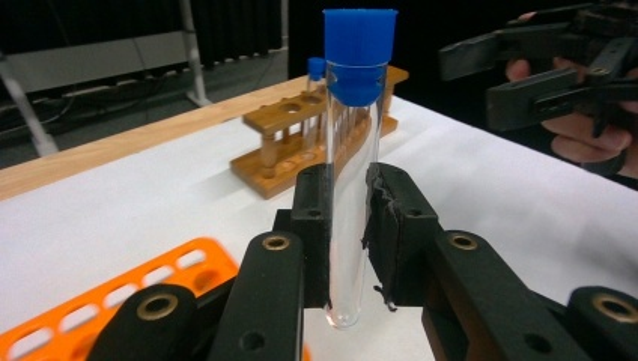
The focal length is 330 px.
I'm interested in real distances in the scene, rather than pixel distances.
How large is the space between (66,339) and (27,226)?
0.18 m

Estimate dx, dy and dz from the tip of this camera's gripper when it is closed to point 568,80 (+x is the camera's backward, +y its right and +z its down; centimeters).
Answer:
(-4.9, 11.6, -5.8)

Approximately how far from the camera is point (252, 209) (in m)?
0.33

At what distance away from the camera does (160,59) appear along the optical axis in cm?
164.6

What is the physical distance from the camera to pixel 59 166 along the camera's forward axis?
40.0 centimetres

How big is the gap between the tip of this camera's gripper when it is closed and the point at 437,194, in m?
0.28

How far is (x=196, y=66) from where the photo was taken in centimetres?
173.6

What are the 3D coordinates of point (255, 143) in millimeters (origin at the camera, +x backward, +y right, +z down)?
(-429, -84, -49)

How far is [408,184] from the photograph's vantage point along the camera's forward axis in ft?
0.29

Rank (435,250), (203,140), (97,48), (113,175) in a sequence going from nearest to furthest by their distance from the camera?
(435,250)
(113,175)
(203,140)
(97,48)

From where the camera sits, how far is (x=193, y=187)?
354mm

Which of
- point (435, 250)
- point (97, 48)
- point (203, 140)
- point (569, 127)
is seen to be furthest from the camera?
point (97, 48)

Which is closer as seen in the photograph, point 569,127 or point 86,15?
point 569,127

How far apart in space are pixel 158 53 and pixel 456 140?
1639 mm

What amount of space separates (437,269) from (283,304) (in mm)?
34

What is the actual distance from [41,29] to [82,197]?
1684 millimetres

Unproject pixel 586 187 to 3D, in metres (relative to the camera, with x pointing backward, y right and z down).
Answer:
(-0.397, 0.327, 0.007)

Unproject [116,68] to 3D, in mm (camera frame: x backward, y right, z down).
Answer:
(-1523, -951, -531)

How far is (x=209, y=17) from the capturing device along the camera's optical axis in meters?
2.15

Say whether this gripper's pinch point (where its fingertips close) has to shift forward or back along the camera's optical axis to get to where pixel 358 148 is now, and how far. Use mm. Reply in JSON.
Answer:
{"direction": "back", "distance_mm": 43}

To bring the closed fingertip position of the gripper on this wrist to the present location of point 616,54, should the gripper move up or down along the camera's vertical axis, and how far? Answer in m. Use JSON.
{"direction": "up", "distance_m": 0.073}

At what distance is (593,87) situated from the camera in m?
0.16

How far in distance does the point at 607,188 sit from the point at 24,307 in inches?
23.48

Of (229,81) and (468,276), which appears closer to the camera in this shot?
(468,276)

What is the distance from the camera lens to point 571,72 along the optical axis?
6.37 inches

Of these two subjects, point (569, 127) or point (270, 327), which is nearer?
point (270, 327)

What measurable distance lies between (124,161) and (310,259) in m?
0.38
